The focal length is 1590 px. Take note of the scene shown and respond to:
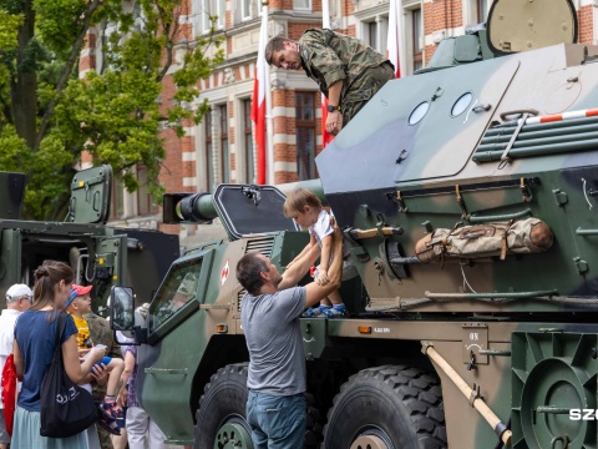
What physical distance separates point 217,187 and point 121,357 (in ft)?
6.47

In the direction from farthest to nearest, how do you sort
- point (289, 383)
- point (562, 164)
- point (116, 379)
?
point (116, 379)
point (289, 383)
point (562, 164)

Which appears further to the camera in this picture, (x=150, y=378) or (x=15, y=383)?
(x=150, y=378)

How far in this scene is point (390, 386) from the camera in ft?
29.2

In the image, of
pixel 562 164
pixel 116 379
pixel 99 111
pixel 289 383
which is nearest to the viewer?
pixel 562 164

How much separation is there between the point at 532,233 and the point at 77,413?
2.95 m

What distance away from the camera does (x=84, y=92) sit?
1041 inches

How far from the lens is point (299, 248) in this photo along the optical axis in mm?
10524

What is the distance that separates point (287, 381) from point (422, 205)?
1349mm

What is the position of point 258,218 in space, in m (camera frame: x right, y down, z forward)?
(-0.30, -0.04, 11.67)

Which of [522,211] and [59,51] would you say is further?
[59,51]

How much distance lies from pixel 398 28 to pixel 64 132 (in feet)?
21.1

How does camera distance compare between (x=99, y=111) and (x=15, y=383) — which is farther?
(x=99, y=111)

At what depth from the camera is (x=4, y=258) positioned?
1606 cm

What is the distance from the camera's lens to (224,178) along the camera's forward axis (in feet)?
112

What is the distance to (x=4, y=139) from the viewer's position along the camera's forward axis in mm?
26189

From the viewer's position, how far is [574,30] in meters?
9.61

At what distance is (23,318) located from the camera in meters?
9.34

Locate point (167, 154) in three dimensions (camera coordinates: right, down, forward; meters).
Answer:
(-3.03, -1.62, 36.48)

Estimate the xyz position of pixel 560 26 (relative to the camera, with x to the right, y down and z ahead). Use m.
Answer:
(1.58, -1.20, 9.63)

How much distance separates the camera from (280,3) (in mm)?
30795

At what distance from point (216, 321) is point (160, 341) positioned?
40.5 inches

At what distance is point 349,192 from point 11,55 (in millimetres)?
18965
